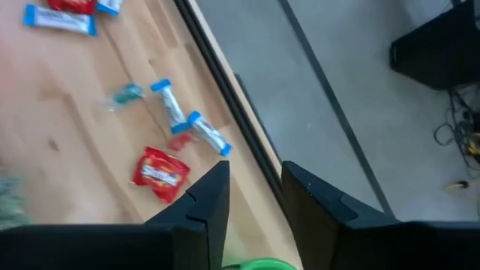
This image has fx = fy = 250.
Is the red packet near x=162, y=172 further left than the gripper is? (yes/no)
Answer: Yes.
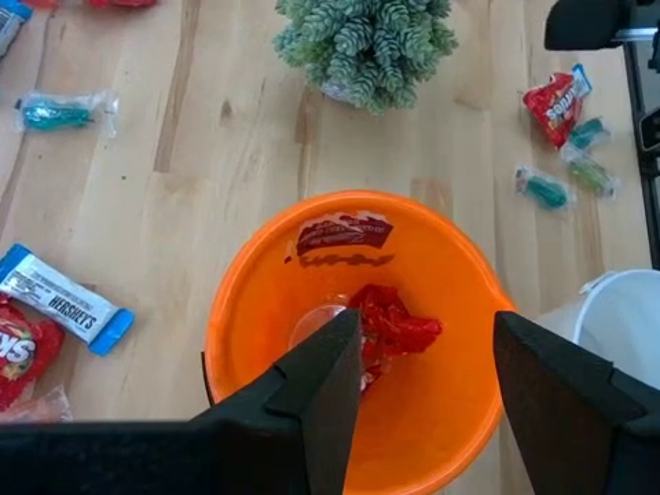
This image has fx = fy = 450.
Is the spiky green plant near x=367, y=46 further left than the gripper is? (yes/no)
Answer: Yes.
